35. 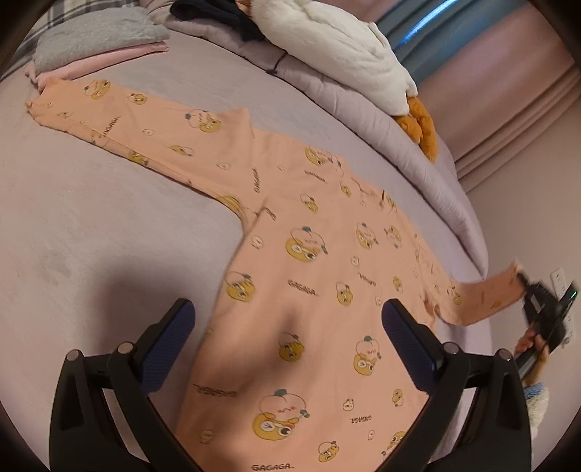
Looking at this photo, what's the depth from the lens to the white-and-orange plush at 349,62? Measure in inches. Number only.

14.0

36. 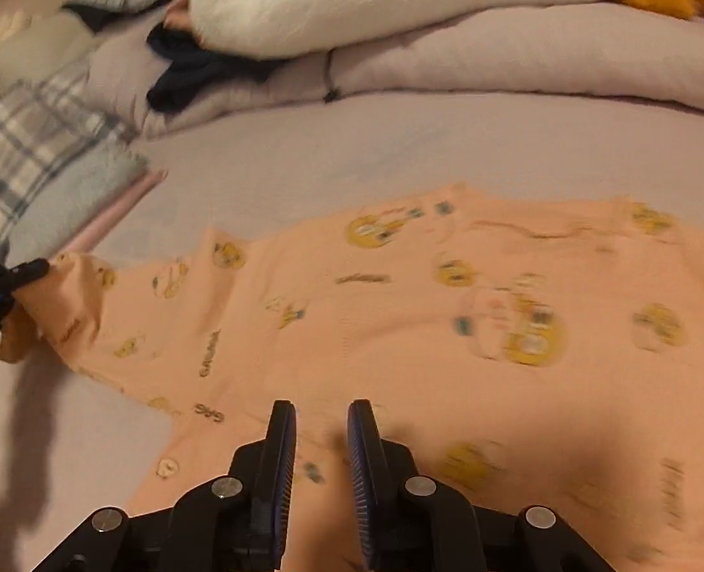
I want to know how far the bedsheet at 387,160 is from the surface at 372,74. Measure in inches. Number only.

6.6

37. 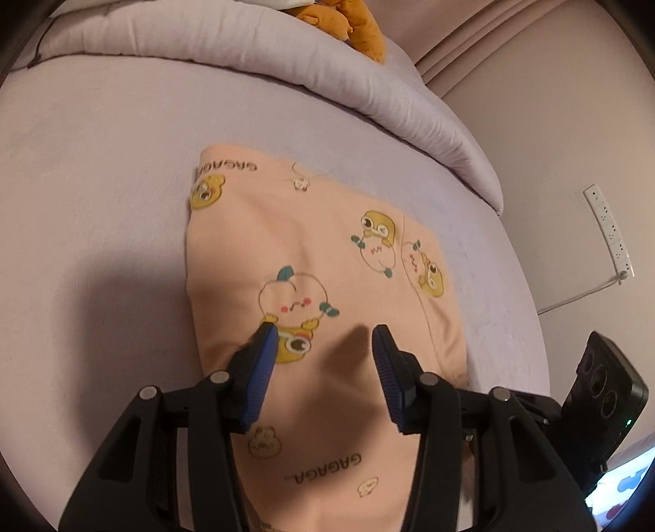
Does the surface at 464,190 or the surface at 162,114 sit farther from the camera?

surface at 464,190

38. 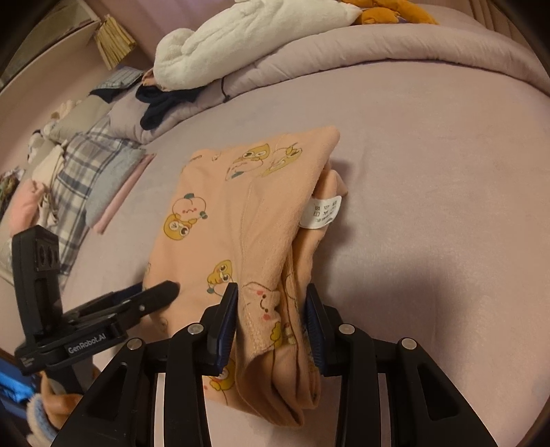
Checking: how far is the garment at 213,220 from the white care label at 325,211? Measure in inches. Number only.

3.9

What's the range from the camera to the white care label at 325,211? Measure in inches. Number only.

4.4

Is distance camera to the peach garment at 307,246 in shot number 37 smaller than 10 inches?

Yes

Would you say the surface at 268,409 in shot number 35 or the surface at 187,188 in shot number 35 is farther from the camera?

surface at 187,188 in shot number 35

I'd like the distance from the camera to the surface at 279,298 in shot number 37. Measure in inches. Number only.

4.5

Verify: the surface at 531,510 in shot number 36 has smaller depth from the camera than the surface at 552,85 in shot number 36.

Yes

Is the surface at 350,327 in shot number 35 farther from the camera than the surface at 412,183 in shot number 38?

Yes

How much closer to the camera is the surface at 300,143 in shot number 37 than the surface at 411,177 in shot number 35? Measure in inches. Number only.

12.5

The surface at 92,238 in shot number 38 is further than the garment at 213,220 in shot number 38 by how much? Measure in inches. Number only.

11.2

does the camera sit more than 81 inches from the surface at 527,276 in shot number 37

No

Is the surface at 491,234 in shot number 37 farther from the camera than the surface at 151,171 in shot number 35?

Yes

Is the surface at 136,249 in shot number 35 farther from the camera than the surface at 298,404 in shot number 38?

Yes

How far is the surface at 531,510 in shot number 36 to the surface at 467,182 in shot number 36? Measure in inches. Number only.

9.2

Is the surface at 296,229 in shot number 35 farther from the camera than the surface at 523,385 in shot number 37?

No

